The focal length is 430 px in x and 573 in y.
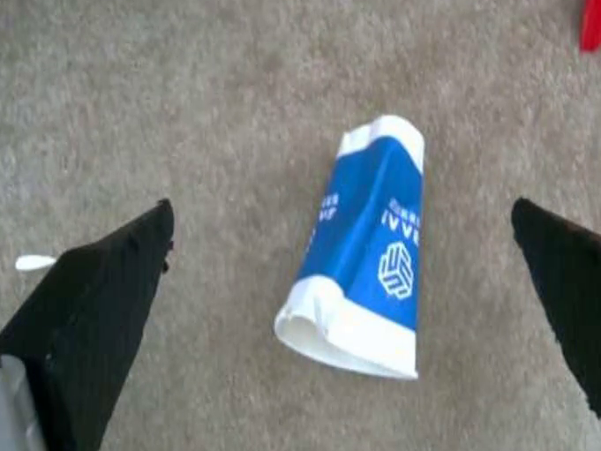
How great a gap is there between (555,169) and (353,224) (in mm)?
188

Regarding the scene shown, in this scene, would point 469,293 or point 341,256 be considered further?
point 469,293

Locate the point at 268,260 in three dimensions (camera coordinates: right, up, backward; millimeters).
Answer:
(-23, -19, -314)

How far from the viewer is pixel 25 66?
33.7cm

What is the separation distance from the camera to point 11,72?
337 millimetres

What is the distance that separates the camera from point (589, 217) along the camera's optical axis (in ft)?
1.067

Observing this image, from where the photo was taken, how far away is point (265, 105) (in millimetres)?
336

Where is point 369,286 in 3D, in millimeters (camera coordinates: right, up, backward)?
(43, -28, -267)

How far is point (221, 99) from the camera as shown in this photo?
336 millimetres

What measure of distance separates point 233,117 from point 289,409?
0.168 meters

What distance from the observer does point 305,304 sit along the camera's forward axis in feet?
0.803

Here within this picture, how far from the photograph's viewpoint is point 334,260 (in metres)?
0.255

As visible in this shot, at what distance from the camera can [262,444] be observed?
294mm

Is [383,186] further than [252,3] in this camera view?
No

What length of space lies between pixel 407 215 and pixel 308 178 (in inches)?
3.13

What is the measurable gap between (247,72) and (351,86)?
8.4 centimetres

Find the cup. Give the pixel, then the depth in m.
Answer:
(368,255), 0.267 m
